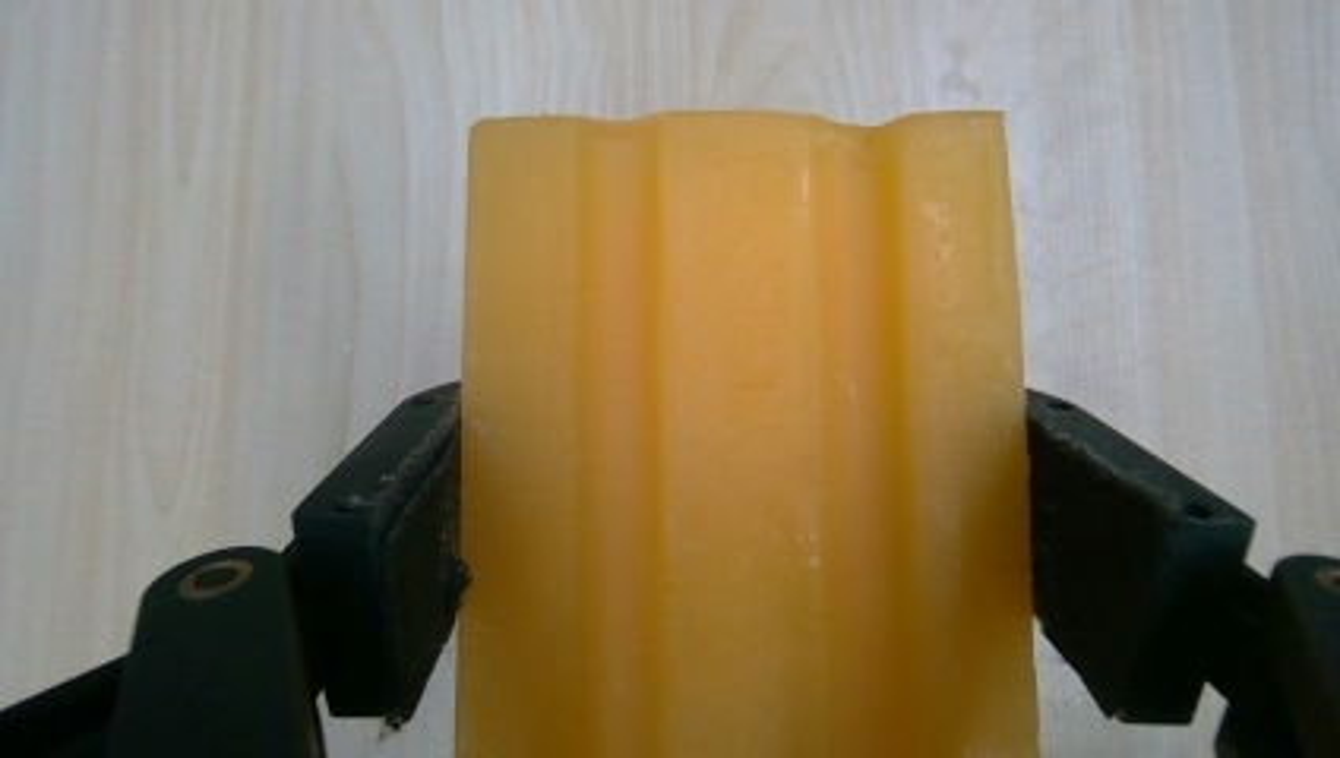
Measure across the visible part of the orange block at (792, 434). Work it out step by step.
Actual span ≈ 6.6 cm
Opposite edges: (462, 434), (1025, 434)
Span in pixels = 1025 - 462 = 563 px
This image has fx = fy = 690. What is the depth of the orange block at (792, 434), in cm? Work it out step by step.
Distance = focal length × actual span / span in pixels = 690 × 6.6 / 563 = 8.1 cm
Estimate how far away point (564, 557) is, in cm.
7.9
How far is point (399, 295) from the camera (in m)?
0.20
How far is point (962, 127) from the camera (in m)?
0.08
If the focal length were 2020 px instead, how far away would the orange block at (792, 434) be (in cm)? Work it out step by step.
Distance = focal length × actual span / span in pixels = 2020 × 6.6 / 563 = 23.7 cm
